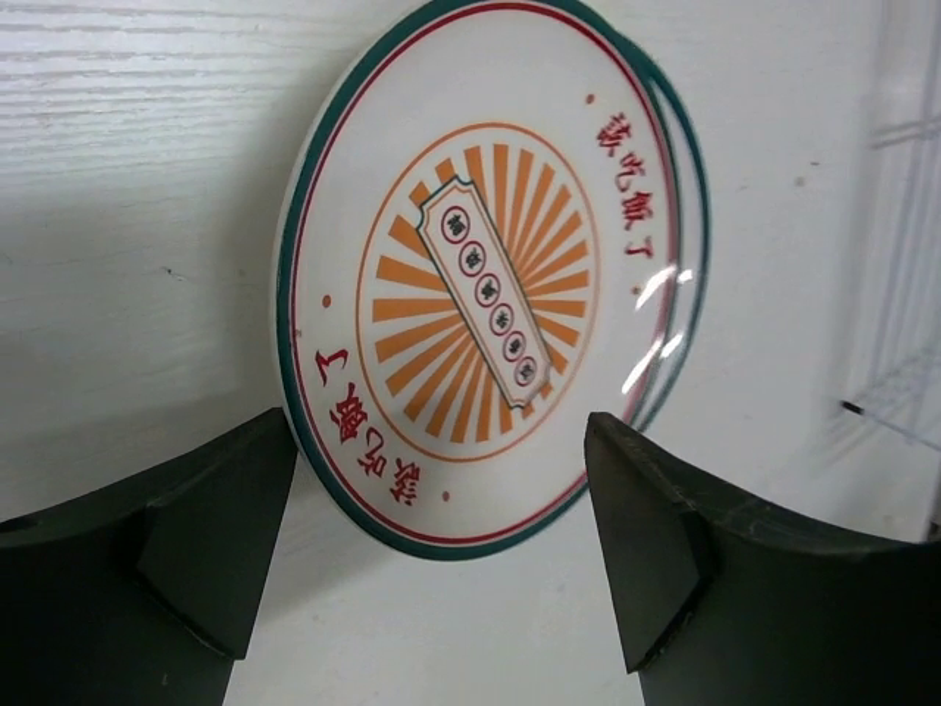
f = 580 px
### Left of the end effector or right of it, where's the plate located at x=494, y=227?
right

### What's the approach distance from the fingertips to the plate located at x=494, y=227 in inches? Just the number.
2.9

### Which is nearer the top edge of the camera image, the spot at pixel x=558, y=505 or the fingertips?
the fingertips

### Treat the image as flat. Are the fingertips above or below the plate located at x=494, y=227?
below

